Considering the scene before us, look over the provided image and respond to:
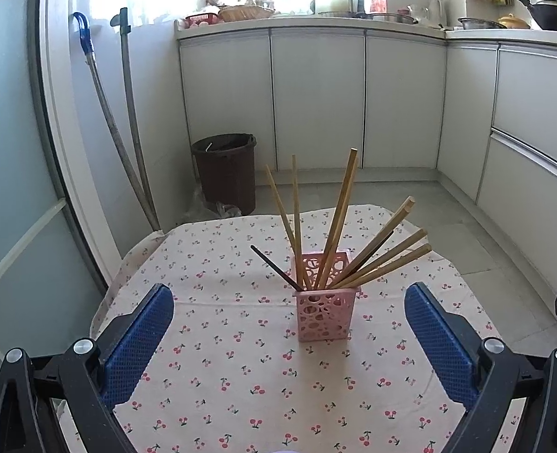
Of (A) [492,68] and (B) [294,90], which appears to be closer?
(A) [492,68]

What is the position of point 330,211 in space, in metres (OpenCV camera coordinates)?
(0.116, -0.034, 0.634)

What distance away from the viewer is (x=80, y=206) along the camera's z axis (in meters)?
0.40

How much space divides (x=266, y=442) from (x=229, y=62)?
1237mm

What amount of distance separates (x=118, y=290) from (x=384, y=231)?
45.7cm

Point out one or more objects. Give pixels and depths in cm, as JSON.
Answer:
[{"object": "dark bin", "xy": [226, 171], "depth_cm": 102.6}, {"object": "pink perforated holder", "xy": [326, 315], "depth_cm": 33.1}, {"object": "cherry-print tablecloth", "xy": [244, 392], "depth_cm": 30.4}]

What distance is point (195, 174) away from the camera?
1.30 metres

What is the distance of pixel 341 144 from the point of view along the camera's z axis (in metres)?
1.25

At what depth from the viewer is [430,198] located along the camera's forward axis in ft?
3.96

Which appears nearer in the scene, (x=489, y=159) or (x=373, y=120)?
(x=489, y=159)

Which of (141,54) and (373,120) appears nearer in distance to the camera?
(141,54)

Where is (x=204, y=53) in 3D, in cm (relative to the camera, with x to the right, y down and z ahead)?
(-32.6, -72.6, 102.9)

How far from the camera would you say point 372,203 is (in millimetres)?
1198

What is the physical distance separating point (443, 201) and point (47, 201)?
4.615 feet

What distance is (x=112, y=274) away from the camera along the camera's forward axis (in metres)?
0.49

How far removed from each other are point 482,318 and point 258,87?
113.5 centimetres

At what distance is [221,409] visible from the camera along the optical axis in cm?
28.4

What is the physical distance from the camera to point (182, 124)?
1145 mm
